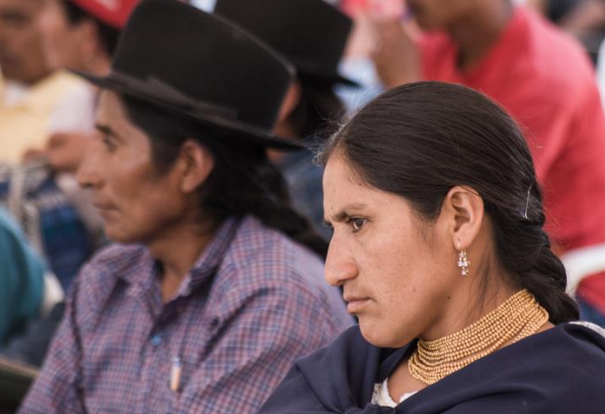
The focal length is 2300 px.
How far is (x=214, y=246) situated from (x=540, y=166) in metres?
1.77

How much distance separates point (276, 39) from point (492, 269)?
3.00m

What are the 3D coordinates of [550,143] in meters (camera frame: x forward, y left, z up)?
(7.08, -0.76, 0.20)

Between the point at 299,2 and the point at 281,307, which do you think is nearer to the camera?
the point at 281,307

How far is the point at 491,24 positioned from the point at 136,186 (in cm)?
268

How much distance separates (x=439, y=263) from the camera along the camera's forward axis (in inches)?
142

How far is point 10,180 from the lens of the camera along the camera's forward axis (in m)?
7.53

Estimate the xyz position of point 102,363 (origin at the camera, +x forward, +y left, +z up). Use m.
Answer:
(5.27, 0.46, -0.36)

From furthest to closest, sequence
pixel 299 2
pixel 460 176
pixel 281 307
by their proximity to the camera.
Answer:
1. pixel 299 2
2. pixel 281 307
3. pixel 460 176

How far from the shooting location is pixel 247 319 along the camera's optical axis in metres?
4.77

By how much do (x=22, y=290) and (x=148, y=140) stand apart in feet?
5.60

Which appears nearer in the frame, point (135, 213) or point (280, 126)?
point (135, 213)

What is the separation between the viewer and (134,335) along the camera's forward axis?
5222 millimetres

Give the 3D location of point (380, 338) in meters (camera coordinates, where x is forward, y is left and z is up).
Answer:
(3.67, -0.12, -0.21)

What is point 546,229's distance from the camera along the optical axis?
410 centimetres

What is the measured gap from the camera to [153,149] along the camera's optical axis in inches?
206

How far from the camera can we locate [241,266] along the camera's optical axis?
16.3ft

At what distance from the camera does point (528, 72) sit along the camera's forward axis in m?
7.25

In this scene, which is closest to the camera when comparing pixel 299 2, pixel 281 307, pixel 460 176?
pixel 460 176

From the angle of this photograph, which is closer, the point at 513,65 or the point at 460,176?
the point at 460,176

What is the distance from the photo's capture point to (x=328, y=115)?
6.73m

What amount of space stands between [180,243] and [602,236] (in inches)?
93.8

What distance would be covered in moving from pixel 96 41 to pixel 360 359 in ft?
14.9
